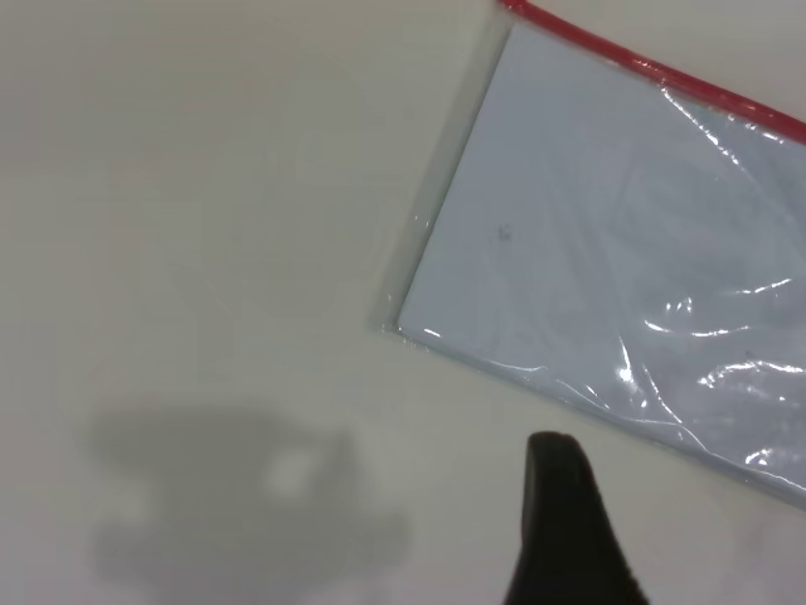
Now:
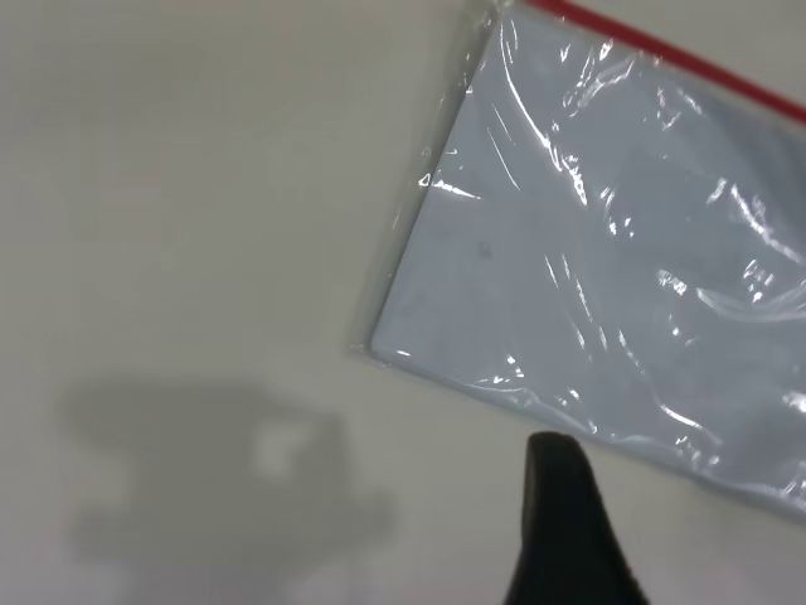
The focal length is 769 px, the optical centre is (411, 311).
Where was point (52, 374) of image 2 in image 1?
[86, 377]
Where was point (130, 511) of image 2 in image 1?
[159, 507]
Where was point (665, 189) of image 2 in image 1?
[672, 197]
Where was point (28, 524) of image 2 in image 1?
[63, 520]
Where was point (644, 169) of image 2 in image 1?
[651, 178]
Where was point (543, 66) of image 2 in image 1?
[551, 80]
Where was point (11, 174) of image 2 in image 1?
[49, 189]
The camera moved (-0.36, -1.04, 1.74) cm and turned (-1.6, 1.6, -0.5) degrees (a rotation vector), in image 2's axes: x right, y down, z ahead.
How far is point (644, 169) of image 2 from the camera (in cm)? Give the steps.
Same point in image 1: (651, 178)
Lens distortion: small
Without the rotation = (651, 178) rotated by (1.6, -1.6, 0.5) degrees = (630, 159)
Shift in x = 630 − 644 = -14 px
Pixels from centre = 630 − 411 = 219 px
Depth = (focal length × move right − pixels from centre × move ahead) ÷ shift = (769 × (-0.36) − 219 × 1.74) ÷ (-14) = (-276.84 − 381.06) ÷ (-14) = -657.9 ÷ (-14) = 47.0 cm
